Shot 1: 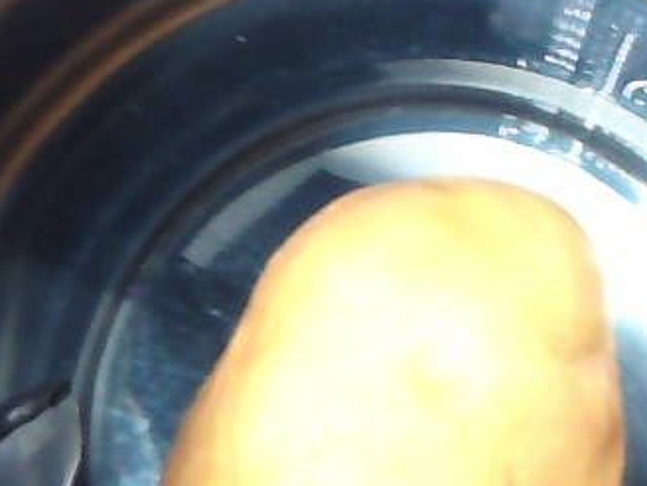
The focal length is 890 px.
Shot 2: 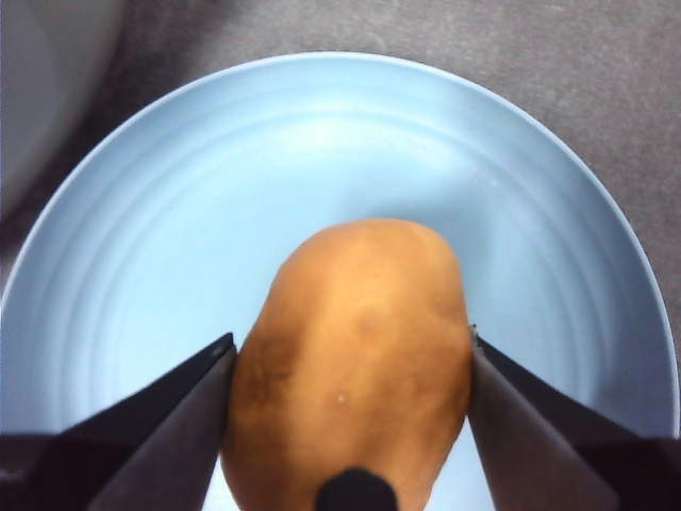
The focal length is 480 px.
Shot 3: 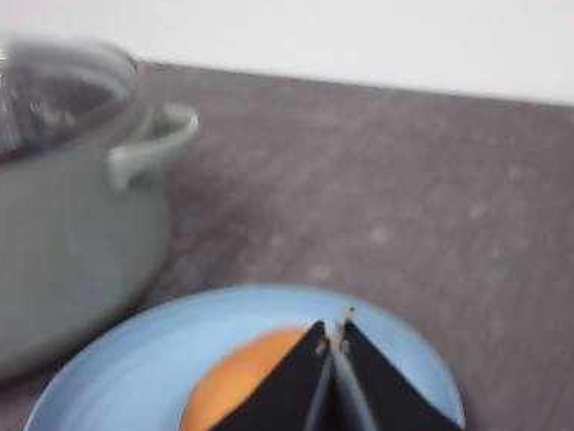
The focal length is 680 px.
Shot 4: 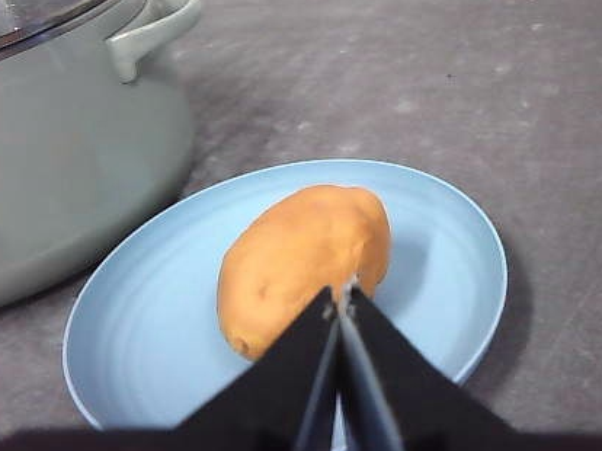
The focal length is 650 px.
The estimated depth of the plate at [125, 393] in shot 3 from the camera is 36.6 centimetres.
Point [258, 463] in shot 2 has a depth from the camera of 9.8 centimetres.
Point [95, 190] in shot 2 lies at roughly 15.8 centimetres from the camera.
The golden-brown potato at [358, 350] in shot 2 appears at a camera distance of 9.7 centimetres.
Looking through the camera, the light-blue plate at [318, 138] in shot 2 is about 16.8 centimetres away.
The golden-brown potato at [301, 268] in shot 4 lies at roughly 26.5 centimetres from the camera.
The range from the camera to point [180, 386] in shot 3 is 37.0 centimetres.
